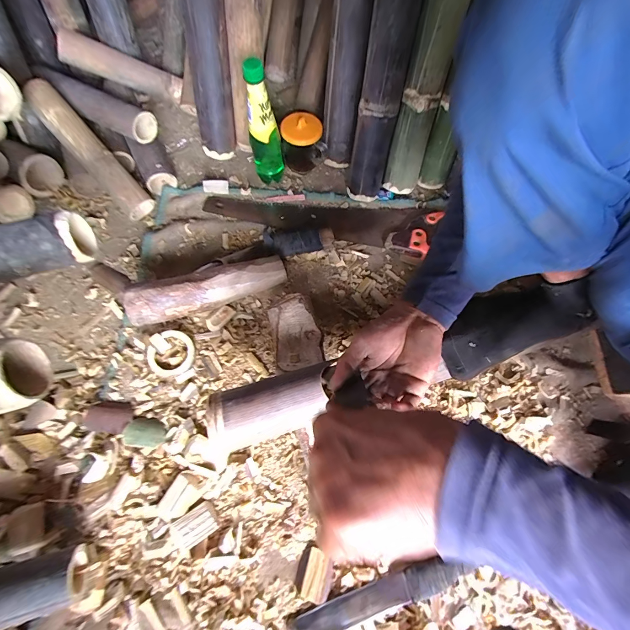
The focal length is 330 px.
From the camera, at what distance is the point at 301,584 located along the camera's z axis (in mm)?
421

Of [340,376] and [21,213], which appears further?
[21,213]

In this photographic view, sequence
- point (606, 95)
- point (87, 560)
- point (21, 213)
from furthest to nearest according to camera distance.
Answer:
point (21, 213) → point (87, 560) → point (606, 95)

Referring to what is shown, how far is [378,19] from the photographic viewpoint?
1.499 feet

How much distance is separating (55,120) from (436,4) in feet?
2.045

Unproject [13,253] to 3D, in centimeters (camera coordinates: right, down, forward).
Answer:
(-33.9, -6.9, 36.4)

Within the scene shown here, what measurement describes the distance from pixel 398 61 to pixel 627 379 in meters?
0.594

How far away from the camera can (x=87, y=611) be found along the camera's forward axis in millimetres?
395

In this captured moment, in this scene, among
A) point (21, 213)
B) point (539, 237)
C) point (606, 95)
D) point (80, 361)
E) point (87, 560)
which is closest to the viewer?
point (606, 95)

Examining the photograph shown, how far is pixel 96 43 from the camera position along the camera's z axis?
59.3cm

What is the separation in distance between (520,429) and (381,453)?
0.418 meters

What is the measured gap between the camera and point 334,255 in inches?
23.93

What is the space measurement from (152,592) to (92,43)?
88.2 cm

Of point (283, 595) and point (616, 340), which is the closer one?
point (616, 340)

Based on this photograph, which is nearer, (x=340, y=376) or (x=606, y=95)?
(x=606, y=95)

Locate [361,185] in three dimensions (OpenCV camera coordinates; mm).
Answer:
(89, -247, 619)

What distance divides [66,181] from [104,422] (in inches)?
19.02

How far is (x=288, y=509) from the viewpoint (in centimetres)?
45.3

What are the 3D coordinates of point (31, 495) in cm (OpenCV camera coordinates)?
(-38.9, 24.7, 44.7)

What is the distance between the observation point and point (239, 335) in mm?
546

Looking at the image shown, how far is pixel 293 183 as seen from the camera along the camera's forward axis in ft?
2.205

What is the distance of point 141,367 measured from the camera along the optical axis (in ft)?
1.709

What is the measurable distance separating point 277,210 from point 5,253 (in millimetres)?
416
